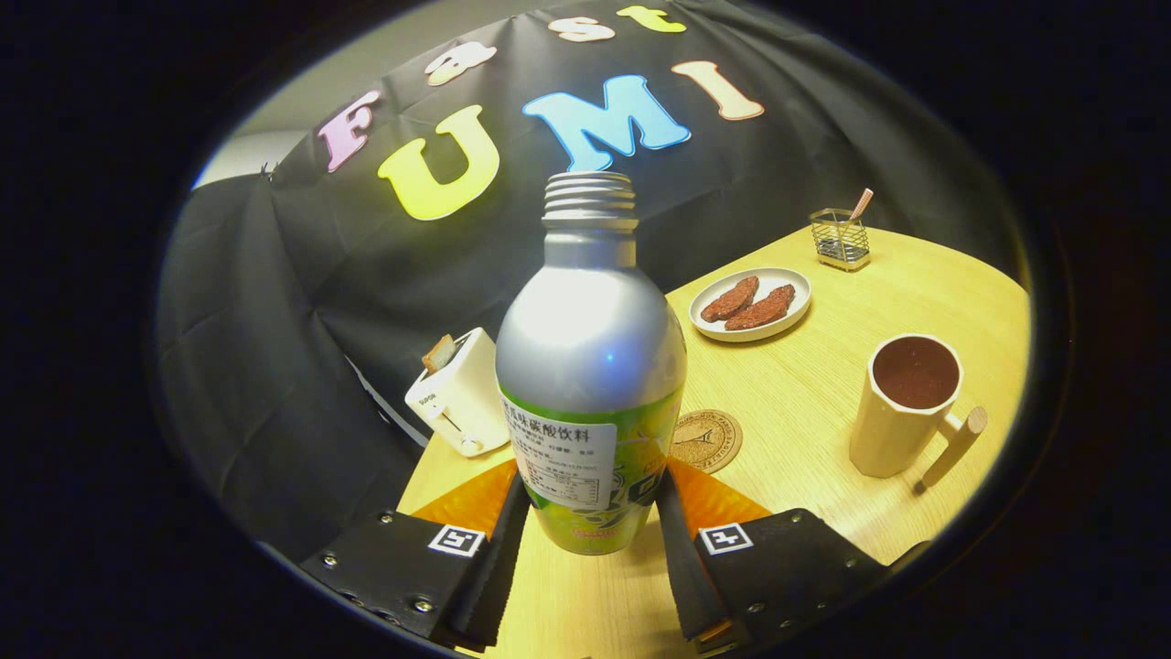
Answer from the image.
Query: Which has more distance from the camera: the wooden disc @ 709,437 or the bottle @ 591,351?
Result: The more distant is the wooden disc.
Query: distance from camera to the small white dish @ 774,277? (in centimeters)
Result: 45.9 cm from the camera.
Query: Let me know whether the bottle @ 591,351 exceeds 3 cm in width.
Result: Yep
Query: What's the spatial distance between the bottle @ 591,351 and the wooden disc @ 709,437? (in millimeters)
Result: Somewhere around 253 mm.
